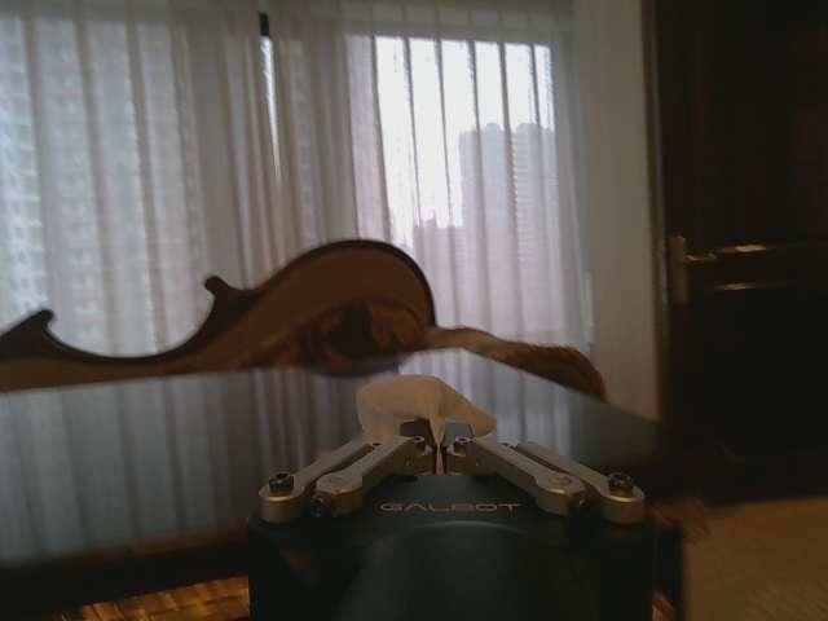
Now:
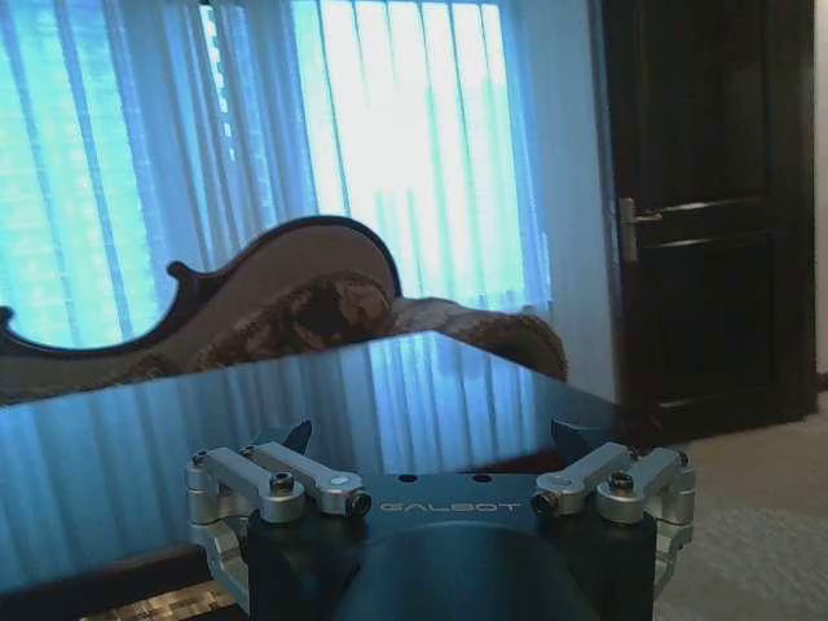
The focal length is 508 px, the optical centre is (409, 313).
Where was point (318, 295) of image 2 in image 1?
[350, 316]
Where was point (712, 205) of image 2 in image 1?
[773, 248]
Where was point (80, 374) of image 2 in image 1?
[112, 381]
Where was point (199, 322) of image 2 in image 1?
[232, 339]
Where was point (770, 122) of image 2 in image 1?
out of view
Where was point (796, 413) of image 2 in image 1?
out of view
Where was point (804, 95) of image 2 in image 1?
out of view
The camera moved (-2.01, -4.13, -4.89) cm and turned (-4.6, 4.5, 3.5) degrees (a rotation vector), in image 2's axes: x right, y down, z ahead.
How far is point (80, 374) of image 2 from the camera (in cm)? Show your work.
Match in image 1: (112, 381)
Lens distortion: small
Without the rotation = (112, 381) rotated by (4.6, -4.5, -3.5) degrees = (63, 362)
Shift in x = 63 - 80 = -17 px
Pixels from centre = 63 - 409 = -346 px
Depth = (focal length * move right - pixels from centre * move ahead) / shift = (508 * (-2.01) - (-346) * (-4.89)) / (-17) = (-1021.08 - 1691.94) / (-17) = -2713.02 / (-17) = 159.6 cm
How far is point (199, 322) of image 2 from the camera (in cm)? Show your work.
Match in image 1: (232, 339)
Lens distortion: small
Without the rotation = (232, 339) rotated by (4.6, -4.5, -3.5) degrees = (187, 311)
Shift in x = 187 - 199 = -12 px
Pixels from centre = 187 - 409 = -222 px
Depth = (focal length * move right - pixels from centre * move ahead) / shift = (508 * (-2.01) - (-222) * (-4.89)) / (-12) = (-1021.08 - 1085.58) / (-12) = -2106.66 / (-12) = 175.6 cm
